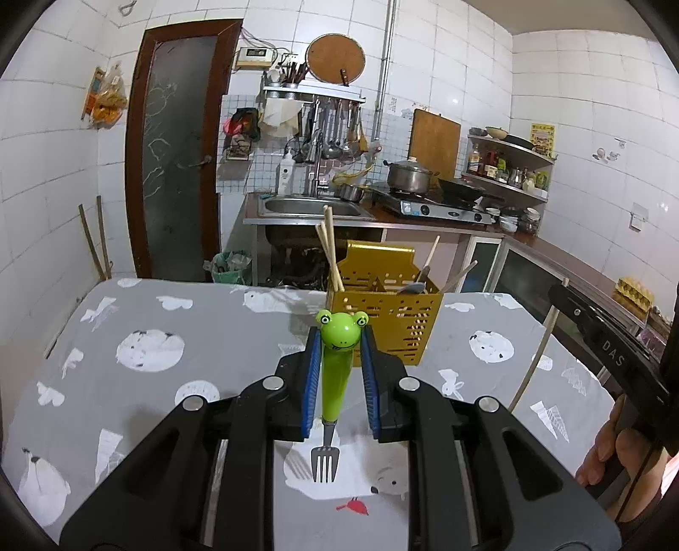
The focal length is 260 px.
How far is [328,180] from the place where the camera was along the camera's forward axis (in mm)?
1508

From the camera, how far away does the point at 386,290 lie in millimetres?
403

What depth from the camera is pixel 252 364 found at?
1.115 feet

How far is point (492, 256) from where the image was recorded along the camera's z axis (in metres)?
1.493

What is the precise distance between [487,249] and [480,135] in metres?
0.933

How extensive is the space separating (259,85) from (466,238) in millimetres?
1480

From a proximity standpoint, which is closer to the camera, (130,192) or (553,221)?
(130,192)

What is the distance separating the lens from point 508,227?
4.997 ft

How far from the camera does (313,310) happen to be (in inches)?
18.67

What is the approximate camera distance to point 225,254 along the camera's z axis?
144.1cm

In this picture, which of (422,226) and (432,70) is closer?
(422,226)

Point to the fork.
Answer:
[335, 382]

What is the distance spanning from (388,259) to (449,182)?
1.319m

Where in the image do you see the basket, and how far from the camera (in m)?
(391, 322), 0.341 m

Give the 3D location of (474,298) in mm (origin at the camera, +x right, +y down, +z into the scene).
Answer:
(336, 70, 593)

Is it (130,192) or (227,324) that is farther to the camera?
(130,192)

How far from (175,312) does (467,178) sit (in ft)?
6.802

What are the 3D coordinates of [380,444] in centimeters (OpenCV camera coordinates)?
(4.7, 20.2, 25.2)

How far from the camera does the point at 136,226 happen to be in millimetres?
1290
